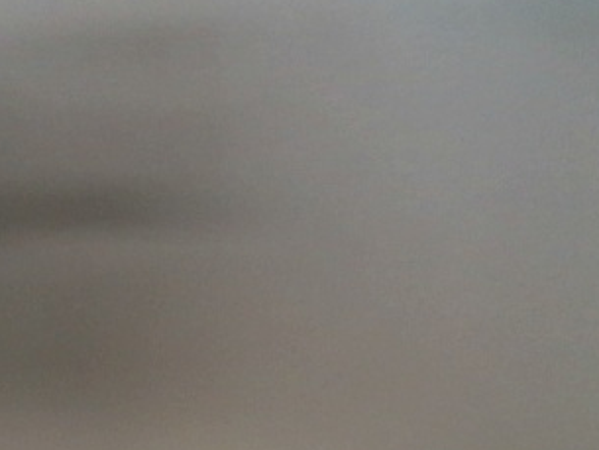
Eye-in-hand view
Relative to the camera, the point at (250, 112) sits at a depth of 52.0 cm.
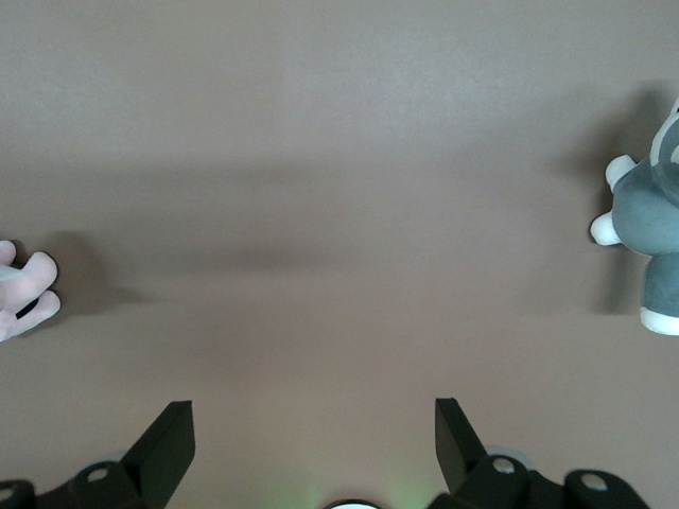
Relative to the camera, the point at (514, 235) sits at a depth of 53.3 cm.
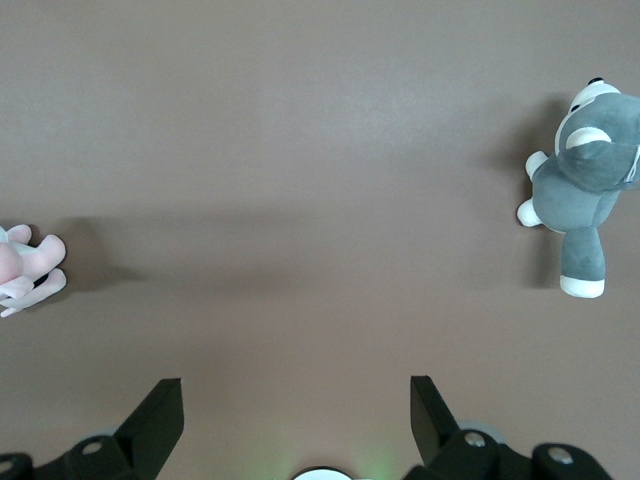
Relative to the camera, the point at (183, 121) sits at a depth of 56.8 cm.
